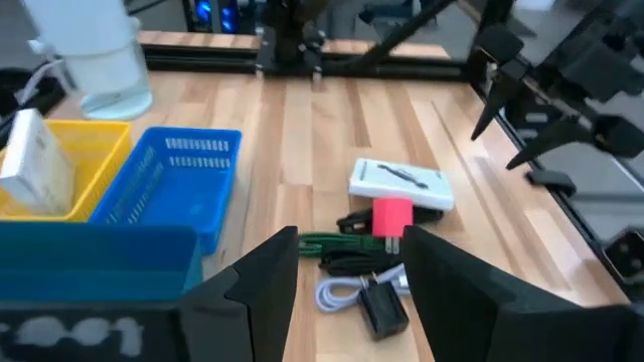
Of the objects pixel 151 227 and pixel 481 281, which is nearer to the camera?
pixel 481 281

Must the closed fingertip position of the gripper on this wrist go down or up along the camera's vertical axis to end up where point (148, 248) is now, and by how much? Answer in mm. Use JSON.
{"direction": "down", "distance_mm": 40}

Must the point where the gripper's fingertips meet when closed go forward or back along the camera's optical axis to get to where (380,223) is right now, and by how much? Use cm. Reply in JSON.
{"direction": "forward", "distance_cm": 21.6}

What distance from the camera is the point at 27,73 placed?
489mm

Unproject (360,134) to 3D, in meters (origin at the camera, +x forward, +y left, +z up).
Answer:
(0.505, -0.057, 0.077)

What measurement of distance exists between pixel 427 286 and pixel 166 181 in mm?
385

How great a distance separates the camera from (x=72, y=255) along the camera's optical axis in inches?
11.53

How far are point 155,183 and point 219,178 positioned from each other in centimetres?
7.5

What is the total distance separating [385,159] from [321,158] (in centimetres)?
9.2

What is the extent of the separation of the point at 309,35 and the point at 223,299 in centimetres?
65.8

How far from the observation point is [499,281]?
0.068m

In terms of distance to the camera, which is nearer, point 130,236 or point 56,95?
point 130,236

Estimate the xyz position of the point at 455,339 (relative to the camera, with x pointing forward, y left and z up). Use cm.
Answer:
(7.4, -3.0, -3.6)

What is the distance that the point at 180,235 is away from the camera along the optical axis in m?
0.281

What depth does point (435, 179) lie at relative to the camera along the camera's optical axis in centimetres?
39.7

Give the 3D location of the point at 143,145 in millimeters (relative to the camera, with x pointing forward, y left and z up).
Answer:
(367, 204, 44)

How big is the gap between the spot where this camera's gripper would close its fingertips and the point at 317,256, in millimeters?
235

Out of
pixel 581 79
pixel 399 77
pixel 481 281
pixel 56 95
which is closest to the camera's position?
pixel 481 281

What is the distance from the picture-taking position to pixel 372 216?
1.167 feet

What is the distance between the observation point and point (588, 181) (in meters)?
1.851

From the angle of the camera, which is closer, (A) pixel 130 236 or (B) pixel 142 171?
(A) pixel 130 236

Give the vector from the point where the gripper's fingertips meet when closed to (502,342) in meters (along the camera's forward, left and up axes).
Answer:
(-0.052, -0.022, -0.009)

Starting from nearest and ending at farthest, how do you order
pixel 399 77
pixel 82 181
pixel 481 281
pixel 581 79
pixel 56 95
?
pixel 481 281, pixel 581 79, pixel 82 181, pixel 56 95, pixel 399 77

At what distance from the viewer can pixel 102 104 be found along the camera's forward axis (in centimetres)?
47.2

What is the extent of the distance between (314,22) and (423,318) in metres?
0.570

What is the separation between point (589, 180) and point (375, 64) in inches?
74.39

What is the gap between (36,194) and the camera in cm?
30.1
